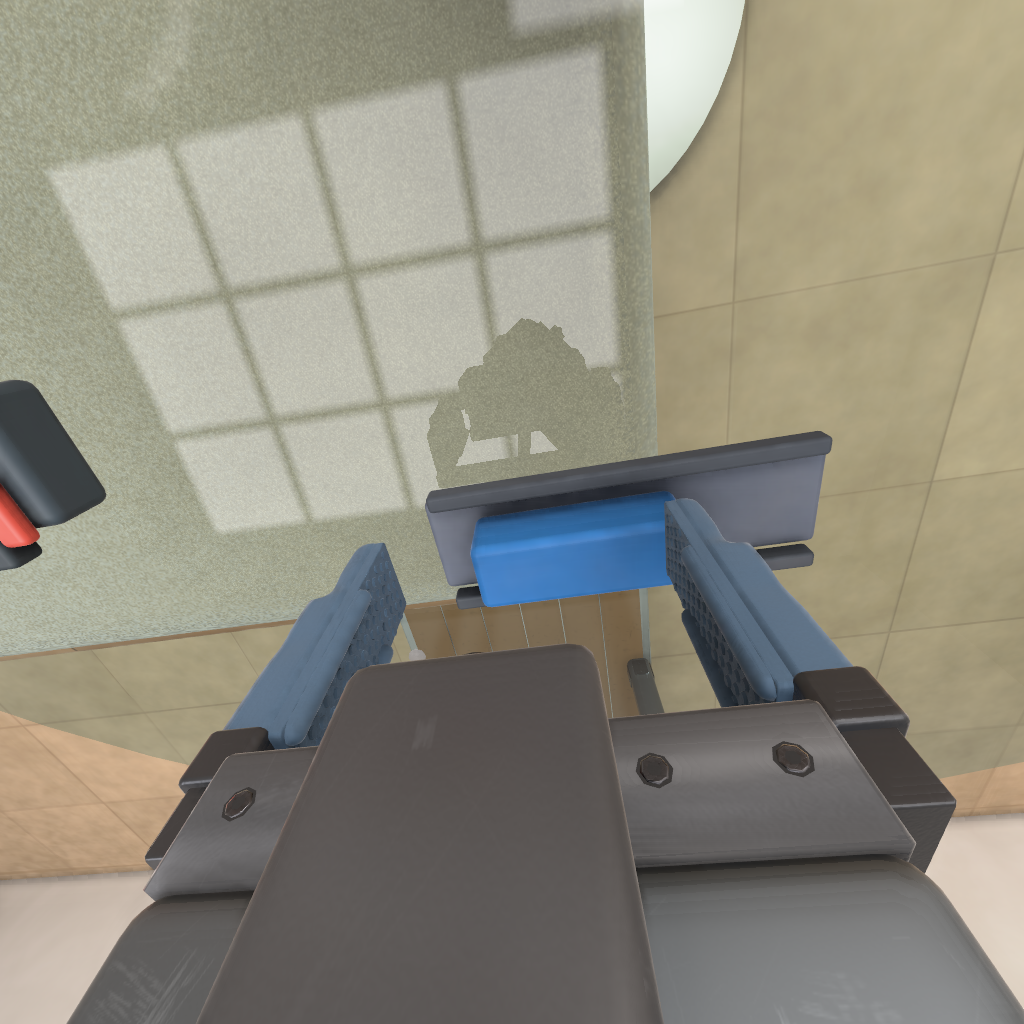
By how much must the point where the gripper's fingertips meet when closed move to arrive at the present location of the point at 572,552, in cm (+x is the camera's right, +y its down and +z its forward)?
(1.9, 0.1, 2.4)

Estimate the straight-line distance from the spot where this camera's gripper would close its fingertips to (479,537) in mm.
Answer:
39

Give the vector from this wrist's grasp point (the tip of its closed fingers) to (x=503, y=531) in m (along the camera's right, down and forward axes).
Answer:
(-0.009, -0.007, 0.034)

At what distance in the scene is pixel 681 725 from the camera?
6.5cm

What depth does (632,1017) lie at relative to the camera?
27 millimetres

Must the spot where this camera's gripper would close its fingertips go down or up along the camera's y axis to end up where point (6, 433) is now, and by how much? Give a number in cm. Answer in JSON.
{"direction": "up", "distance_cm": 4.7}

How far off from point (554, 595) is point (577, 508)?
0.129 feet

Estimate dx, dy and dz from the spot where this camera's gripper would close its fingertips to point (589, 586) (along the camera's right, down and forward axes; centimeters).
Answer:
(2.8, 1.6, 3.2)

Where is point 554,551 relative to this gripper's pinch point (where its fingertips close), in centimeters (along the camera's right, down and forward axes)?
(1.2, 0.1, 2.4)

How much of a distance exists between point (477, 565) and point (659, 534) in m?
0.074

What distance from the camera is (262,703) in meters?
0.097

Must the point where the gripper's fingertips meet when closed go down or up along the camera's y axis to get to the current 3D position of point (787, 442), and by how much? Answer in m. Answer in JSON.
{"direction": "up", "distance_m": 0.044}

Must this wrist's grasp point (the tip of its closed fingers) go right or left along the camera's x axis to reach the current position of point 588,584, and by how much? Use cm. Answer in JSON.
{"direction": "right", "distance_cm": 2.7}

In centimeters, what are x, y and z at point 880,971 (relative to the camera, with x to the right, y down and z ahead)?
(3.3, 4.1, 4.0)

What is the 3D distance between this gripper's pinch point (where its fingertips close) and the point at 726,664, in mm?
72

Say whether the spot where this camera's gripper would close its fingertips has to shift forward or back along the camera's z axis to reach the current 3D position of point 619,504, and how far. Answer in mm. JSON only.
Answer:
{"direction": "forward", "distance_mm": 37}

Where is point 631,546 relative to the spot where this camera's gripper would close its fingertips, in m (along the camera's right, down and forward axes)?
(0.043, -0.002, 0.022)

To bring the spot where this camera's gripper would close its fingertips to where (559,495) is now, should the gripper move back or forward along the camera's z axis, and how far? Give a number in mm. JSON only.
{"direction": "forward", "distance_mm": 47}

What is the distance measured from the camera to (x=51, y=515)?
0.193 meters

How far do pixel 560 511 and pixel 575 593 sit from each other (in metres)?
0.036
